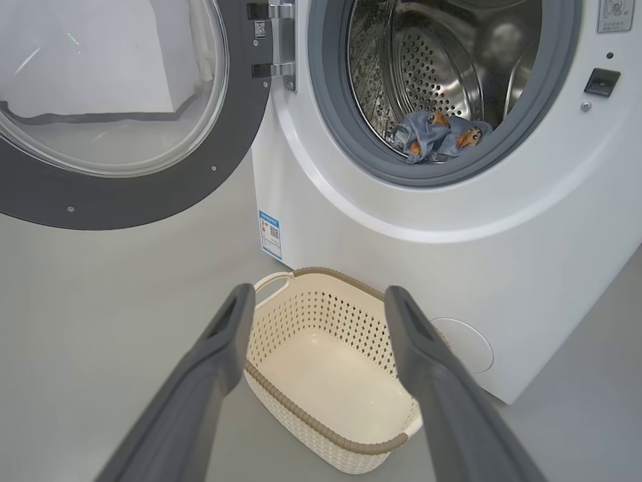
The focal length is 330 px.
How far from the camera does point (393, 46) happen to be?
635 millimetres

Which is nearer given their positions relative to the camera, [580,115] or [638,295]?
[580,115]

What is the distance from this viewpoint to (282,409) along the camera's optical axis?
35.9cm

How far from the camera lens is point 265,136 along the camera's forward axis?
563 mm

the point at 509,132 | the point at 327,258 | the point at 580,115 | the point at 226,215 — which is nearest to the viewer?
the point at 580,115

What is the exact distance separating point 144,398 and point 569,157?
0.60 meters

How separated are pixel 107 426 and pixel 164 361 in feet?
0.37

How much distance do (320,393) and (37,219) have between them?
17.35 inches

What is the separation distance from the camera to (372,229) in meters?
0.49

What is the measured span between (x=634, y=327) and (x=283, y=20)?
788 mm

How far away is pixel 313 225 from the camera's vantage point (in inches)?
22.85

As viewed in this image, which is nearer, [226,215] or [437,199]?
[437,199]

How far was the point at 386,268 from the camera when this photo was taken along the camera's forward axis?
507 mm

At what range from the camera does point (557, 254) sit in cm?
34.0

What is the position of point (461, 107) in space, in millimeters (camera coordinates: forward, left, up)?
(638, -273, 259)

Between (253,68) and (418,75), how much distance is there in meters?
0.36

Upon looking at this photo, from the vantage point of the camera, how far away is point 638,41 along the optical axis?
24.7 cm

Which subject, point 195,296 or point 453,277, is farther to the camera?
point 195,296

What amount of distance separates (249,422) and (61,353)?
34.4 centimetres

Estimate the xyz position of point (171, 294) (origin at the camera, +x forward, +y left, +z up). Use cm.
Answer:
(63.8, 29.5, -10.7)

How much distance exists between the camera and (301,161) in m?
0.53

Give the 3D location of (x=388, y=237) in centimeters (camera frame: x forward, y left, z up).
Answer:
(47.9, -9.8, 0.5)

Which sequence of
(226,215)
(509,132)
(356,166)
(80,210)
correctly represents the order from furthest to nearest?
(226,215) > (356,166) > (80,210) > (509,132)
